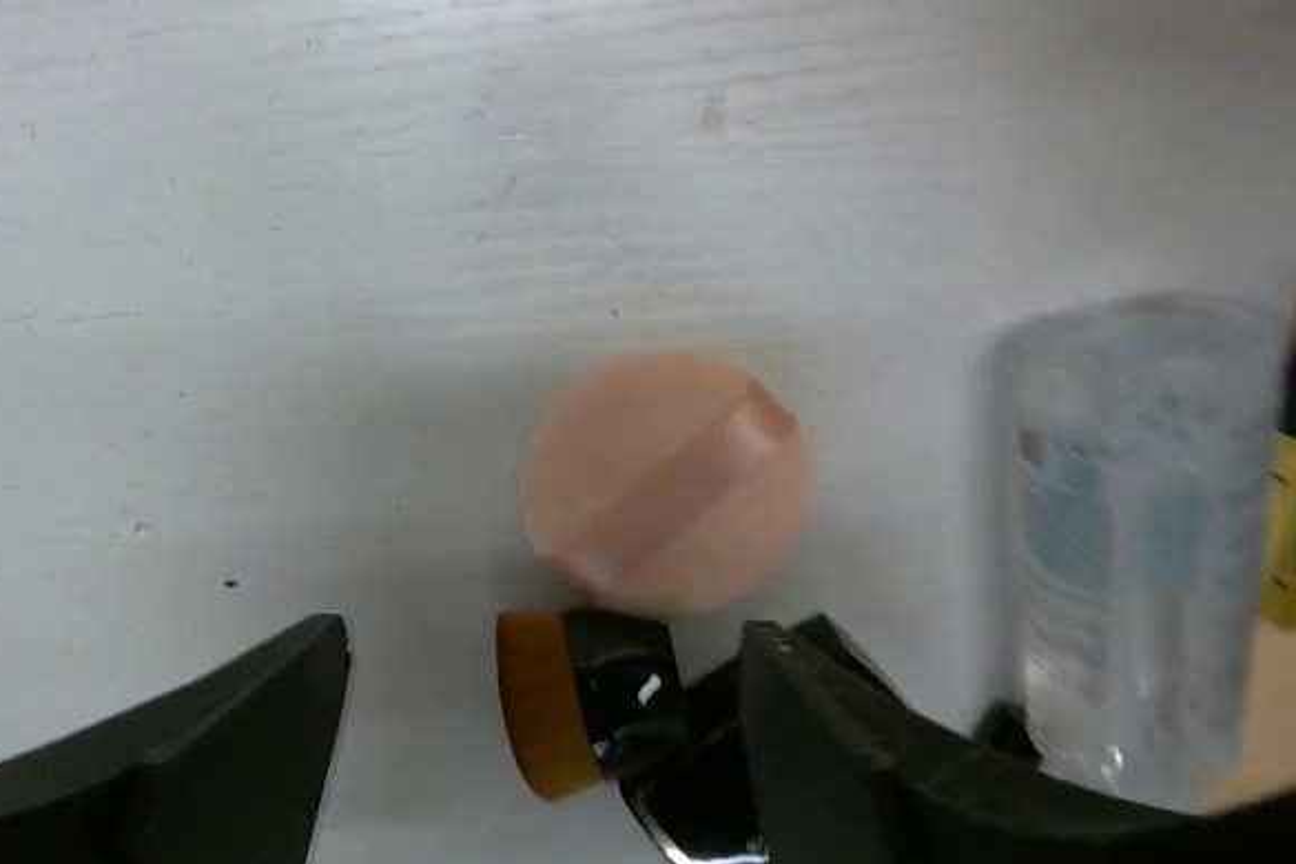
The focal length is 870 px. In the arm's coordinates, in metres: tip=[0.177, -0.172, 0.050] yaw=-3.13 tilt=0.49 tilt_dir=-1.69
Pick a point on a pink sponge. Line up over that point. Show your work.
Pink sponge: at (667, 475)
Where the gripper would land: (534, 549)
Gap right in the image ≈ 0.027 m
Gap up in the image ≈ 0.018 m
Image right, in the arm's axes = (cos(yaw), sin(yaw)) = (cos(-3.13), sin(-3.13)) = (-1.000, -0.012)
Image up, in the arm's axes = (-sin(yaw), cos(yaw)) = (0.012, -1.000)
Move = gap right × image right + gap up × image up = 0.027 × (-1.000, -0.012) + 0.018 × (0.012, -1.000) = (-0.027, -0.018) m
New position = tip + move = (0.177, -0.172) + (-0.027, -0.018) = (0.150, -0.190) m
Distance to move = √((-0.027)² + (-0.018)²) = 0.032 m
Lined up before moving (within 0.02 m)? 0.032 ≥ 0.02, so no
